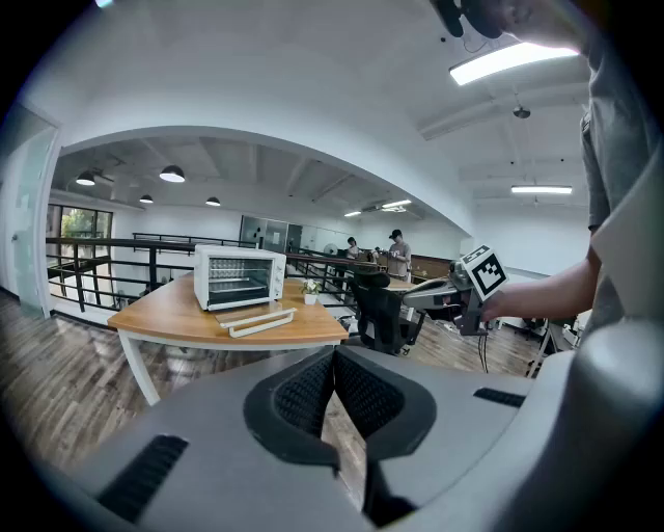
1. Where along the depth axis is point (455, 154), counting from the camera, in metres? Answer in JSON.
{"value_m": 2.27}
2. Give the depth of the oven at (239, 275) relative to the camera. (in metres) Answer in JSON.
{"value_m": 0.90}
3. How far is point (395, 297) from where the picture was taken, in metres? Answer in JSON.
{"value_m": 1.03}
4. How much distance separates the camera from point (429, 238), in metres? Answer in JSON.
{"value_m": 4.78}
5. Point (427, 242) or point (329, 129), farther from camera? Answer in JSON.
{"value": "point (427, 242)"}
